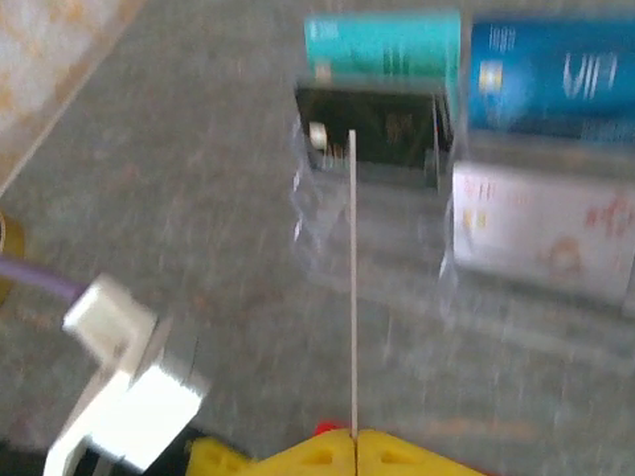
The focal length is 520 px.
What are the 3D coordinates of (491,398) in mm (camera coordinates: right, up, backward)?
(89, -83, -256)

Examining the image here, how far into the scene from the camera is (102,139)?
1.778 ft

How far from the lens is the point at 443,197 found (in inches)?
10.88

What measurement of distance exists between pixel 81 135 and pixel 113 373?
1.468ft

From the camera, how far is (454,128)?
9.89 inches

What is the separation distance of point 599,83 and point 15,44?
660 mm

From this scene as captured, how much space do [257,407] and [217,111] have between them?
278mm

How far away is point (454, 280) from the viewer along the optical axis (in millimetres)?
296

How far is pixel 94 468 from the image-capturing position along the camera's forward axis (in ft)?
0.67

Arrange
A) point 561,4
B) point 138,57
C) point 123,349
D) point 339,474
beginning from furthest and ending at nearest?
point 138,57, point 561,4, point 123,349, point 339,474

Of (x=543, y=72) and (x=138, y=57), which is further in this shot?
(x=138, y=57)

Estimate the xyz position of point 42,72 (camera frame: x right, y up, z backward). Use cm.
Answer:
(-33.7, 20.3, -67.2)

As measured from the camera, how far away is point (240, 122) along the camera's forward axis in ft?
1.50

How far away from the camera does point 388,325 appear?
0.991ft

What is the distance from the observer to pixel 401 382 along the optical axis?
28.2cm

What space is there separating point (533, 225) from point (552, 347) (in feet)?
0.21

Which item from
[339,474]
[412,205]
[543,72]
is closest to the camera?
[339,474]

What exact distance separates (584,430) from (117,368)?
0.676ft

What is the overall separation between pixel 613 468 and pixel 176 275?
0.31 metres

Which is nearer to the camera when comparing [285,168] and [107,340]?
[107,340]

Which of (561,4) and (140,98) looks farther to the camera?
(140,98)

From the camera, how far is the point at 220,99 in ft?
1.59

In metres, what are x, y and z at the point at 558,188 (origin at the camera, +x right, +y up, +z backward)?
(0.110, 0.023, -0.229)
